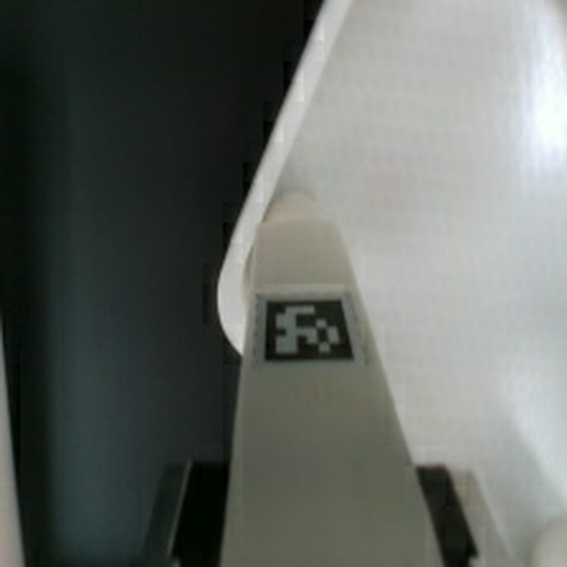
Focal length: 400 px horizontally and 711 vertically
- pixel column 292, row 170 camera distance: 17.4 centimeters.
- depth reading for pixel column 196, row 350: 18.7 centimeters.
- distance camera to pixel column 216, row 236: 17.9 centimeters.
